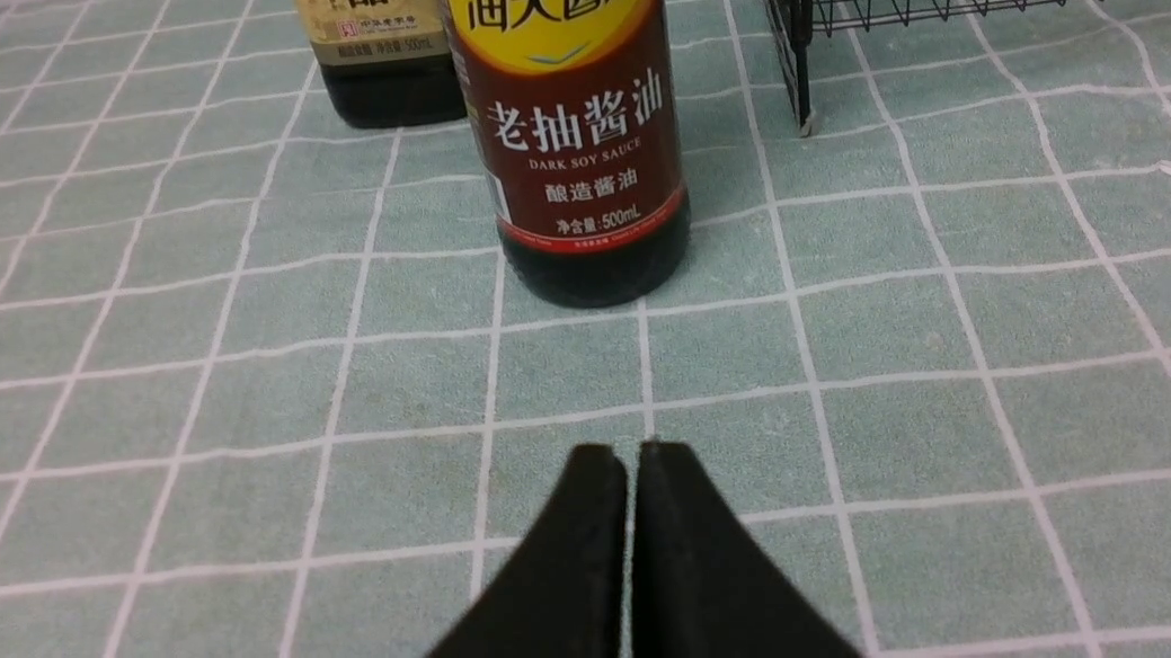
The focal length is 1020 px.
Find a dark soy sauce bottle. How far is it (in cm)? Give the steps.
Pixel: (568, 73)
Endpoints: (460, 81), (670, 57)
Size in the image = sqrt((670 - 460)^2 + (81 - 57)^2) = 211 px
True size: about 5.9 cm
Depth = focal length * true size / size in the image = 1020 * 5.9 / 211 = 28.5 cm
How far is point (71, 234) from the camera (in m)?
0.40
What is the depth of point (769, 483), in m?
0.27
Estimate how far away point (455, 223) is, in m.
0.37
